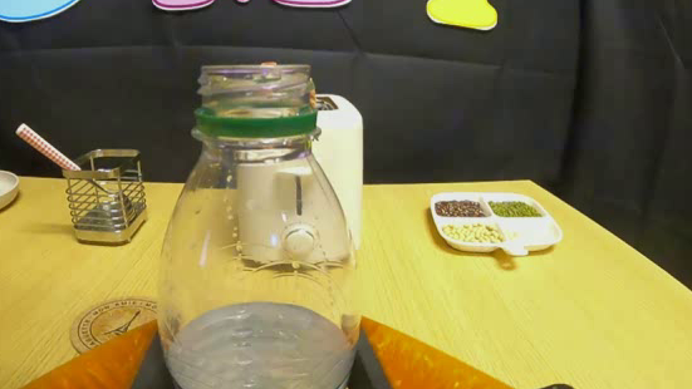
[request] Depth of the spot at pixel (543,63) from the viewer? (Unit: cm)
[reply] 70.6 centimetres
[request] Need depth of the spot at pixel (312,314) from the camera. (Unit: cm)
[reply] 10.4 centimetres
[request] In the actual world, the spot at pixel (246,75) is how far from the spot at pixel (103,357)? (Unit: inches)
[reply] 4.2 inches
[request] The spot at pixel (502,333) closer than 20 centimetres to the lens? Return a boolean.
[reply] false
